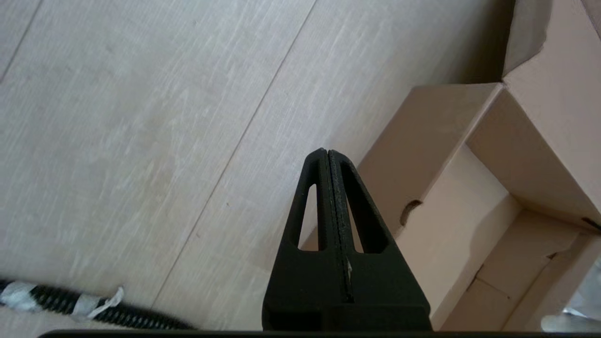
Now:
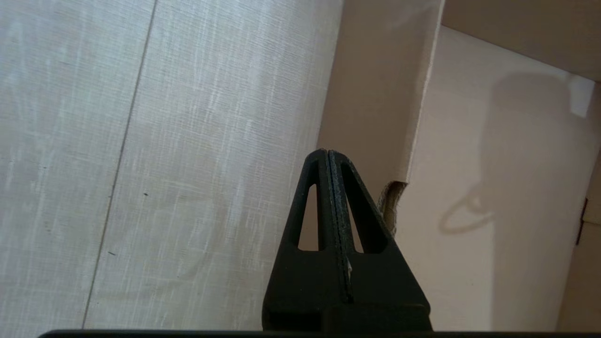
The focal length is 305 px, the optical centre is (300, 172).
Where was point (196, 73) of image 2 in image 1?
[277, 137]
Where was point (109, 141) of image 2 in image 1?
[216, 168]
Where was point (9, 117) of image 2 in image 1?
[166, 144]
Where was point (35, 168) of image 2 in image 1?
[170, 176]
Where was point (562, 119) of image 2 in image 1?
[486, 205]
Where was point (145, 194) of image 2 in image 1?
[227, 204]
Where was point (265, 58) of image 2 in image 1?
[318, 135]
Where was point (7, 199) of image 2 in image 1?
[149, 191]
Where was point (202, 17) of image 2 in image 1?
[290, 105]
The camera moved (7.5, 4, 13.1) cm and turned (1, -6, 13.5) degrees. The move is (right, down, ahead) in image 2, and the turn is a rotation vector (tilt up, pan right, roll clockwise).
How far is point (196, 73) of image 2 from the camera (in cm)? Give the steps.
Same point in image 1: (277, 137)
Lens distortion: small
With the camera's turn undone = (277, 137) rotated by (-1, 6, -13.5) degrees = (302, 145)
Parallax in x = 302 - 196 = 106 px
Pixels from centre = 302 - 300 = 2 px
Depth = (focal length * move right - pixels from centre * move ahead) / parallax = (305 * 7.5 - 2 * 13.1) / 106 = (2287.5 - 26.2) / 106 = 2261.3 / 106 = 21.3 cm
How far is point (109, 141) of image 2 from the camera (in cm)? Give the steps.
Same point in image 1: (216, 168)
Lens distortion: small
With the camera's turn undone = (216, 168) rotated by (-1, 6, -13.5) degrees = (251, 189)
Parallax in x = 251 - 109 = 142 px
Pixels from centre = 251 - 300 = -49 px
Depth = (focal length * move right - pixels from centre * move ahead) / parallax = (305 * 7.5 - (-49) * 13.1) / 142 = (2287.5 - (-641.9)) / 142 = 2929.4 / 142 = 20.6 cm
